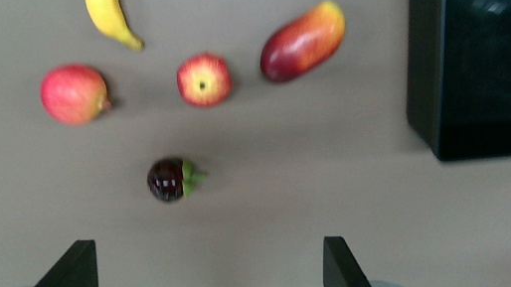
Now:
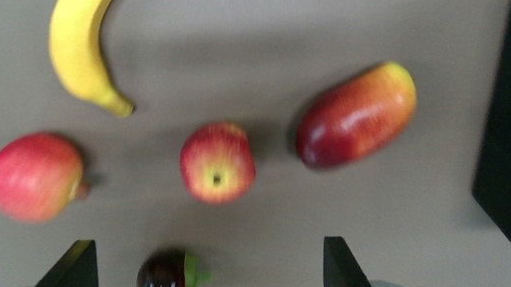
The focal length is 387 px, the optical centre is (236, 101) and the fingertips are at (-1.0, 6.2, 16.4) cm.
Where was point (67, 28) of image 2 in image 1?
out of view
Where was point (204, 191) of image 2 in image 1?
[193, 94]
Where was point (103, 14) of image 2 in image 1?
out of view
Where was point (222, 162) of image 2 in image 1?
[205, 73]
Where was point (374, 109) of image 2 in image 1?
[313, 34]
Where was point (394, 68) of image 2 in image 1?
[328, 3]
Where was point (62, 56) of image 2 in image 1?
[92, 3]
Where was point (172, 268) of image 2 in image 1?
[173, 168]
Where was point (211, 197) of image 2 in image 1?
[198, 98]
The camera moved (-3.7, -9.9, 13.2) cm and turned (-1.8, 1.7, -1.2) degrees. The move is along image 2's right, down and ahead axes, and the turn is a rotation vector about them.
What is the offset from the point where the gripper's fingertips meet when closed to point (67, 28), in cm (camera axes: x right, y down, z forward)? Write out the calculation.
Match in image 1: out of view, so can't triangulate
Estimated depth ~ 31.7 cm
Right of the camera ~ -14.0 cm
Down from the camera ~ -6.1 cm
Offset = (right, down, depth) - fingertips = (-14.0, -6.1, 31.7) - (-1.0, 6.2, 16.4) = (-13.0, -12.3, 15.3) cm
Is that point where the fingertips would close? no
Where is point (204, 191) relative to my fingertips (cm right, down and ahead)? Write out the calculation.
Match in image 1: (193, 94)
Lens distortion: small
Without the rotation = (193, 94) rotated by (1.8, -1.7, 1.2) degrees = (182, 81)
Disparity in y = 81 - 191 = -110 px
Pixels from centre = 81 - 101 = -20 px
Depth = (focal length * move down - pixels from centre * move ahead) / disparity = (387 * (-9.9) - (-20) * 13.2) / (-110) = (-3831.3 - (-264)) / (-110) = -3567.3 / (-110) = 32.4 cm
Right of the camera = (x - centre x) * depth / focal length = (204 - 236) * 32.4 / 387 = -2.7 cm
Down from the camera = (y - centre y) * depth / focal length = (191 - 101) * 32.4 / 387 = 7.5 cm
Offset = (right, down, depth) - fingertips = (-2.7, 7.5, 32.4) - (-1.0, 6.2, 16.4) = (-1.7, 1.3, 16.0) cm
Is that point where the fingertips would close? no
